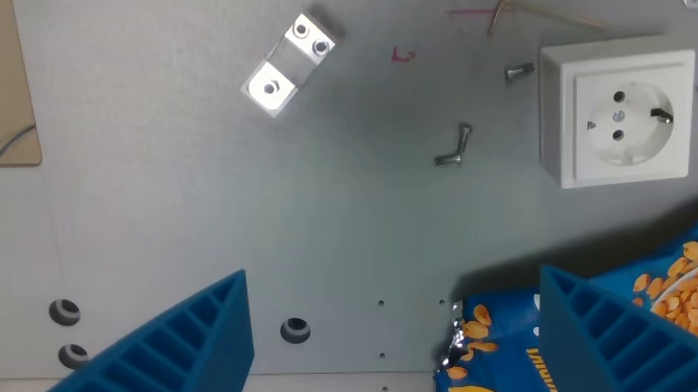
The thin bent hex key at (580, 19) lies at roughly 0.390 m from the camera.
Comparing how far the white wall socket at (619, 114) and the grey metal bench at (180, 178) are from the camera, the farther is the grey metal bench.
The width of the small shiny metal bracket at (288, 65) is 0.023 m.
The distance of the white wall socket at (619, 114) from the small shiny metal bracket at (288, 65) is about 0.169 m.
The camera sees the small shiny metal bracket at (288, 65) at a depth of 0.377 m.
